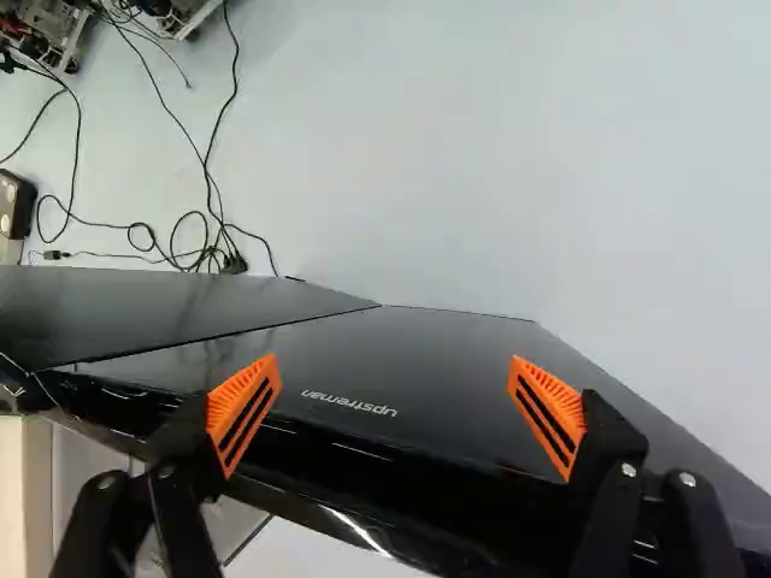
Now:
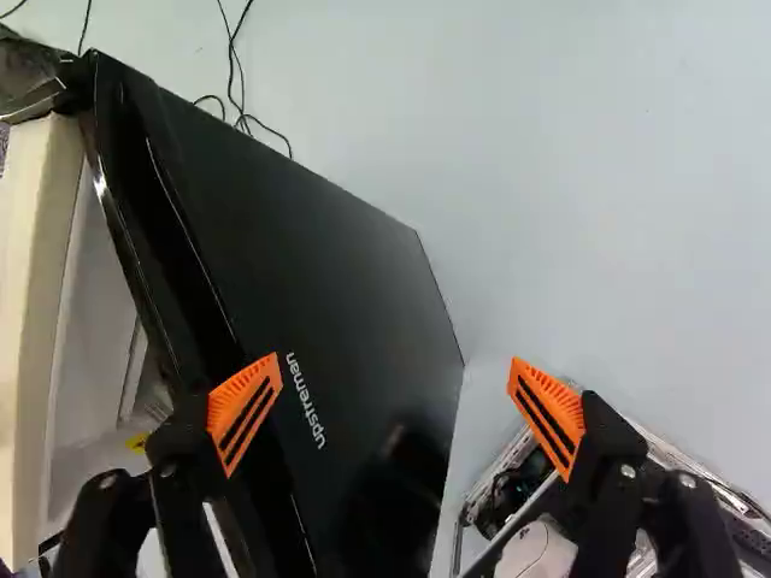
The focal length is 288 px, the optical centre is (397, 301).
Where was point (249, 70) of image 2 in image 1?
[225, 188]
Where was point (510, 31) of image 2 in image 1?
[441, 121]
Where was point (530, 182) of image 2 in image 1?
[488, 247]
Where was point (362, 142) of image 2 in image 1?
[330, 234]
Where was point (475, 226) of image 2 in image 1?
[446, 294]
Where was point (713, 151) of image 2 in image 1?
[652, 191]
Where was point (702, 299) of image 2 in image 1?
[679, 331]
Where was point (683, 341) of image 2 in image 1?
[672, 375]
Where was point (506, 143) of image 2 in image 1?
[458, 217]
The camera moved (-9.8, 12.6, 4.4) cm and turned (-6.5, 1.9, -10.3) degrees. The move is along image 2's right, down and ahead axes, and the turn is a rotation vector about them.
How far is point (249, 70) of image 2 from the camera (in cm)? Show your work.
In image 1: (225, 188)
Lens distortion: small
With the camera's turn undone = (225, 188) rotated by (6.5, -1.9, 10.3) degrees = (229, 113)
Parallax in y = 113 − 70 = 43 px
Pixels from centre = 113 − 301 = -188 px
Depth = (focal length × move down − pixels from centre × move ahead) / parallax = (288 × 12.6 − (-188) × 4.4) / 43 = (3628.8 − (-827.2)) / 43 = 4456 / 43 = 103.6 cm
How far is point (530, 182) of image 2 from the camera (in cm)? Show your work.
In image 1: (488, 247)
Lens distortion: small
With the camera's turn undone = (488, 247) rotated by (6.5, -1.9, 10.3) degrees = (491, 230)
Parallax in y = 230 − 182 = 48 px
Pixels from centre = 230 − 301 = -71 px
Depth = (focal length × move down − pixels from centre × move ahead) / parallax = (288 × 12.6 − (-71) × 4.4) / 48 = (3628.8 − (-312.4)) / 48 = 3941.2 / 48 = 82.1 cm
